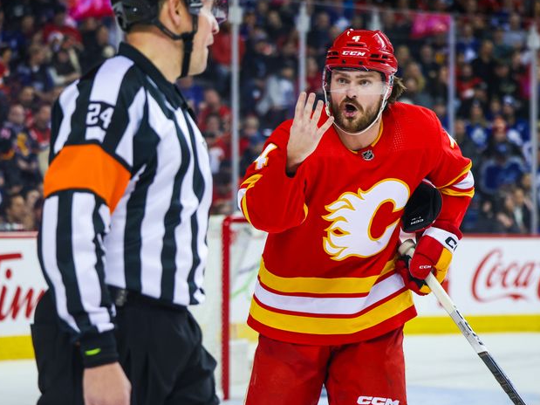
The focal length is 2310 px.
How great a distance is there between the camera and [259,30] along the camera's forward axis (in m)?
15.6

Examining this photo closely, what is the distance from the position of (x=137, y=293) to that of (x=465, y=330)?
2.59 meters

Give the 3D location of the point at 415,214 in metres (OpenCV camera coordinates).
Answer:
(0.38, 0.03, 6.00)

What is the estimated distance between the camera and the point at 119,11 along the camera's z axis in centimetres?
396

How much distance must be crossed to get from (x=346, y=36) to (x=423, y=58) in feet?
36.6

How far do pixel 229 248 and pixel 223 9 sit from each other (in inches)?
269

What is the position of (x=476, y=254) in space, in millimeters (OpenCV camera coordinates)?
(1519, 381, 16939)

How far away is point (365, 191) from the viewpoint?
575 centimetres

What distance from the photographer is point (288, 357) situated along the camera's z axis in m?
5.76

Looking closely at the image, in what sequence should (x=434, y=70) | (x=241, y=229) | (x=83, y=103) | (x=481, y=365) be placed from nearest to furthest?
(x=83, y=103)
(x=241, y=229)
(x=481, y=365)
(x=434, y=70)

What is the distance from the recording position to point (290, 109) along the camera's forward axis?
52.0 ft

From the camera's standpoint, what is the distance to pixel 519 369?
1323 centimetres

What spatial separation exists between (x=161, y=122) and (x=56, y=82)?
406 inches

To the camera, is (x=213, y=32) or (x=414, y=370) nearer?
(x=213, y=32)

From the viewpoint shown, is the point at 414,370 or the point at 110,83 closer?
the point at 110,83

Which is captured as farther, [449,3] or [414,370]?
[449,3]

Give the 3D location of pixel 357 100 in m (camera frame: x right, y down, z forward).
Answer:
(0.22, -0.25, 5.70)

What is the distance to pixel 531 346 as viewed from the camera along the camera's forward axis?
15.7m

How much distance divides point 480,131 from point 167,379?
1384 cm

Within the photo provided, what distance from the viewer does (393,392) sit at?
5.69 m

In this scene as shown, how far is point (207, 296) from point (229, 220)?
381 millimetres

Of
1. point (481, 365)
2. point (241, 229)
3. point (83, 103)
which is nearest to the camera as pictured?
point (83, 103)

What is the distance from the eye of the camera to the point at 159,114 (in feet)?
12.4
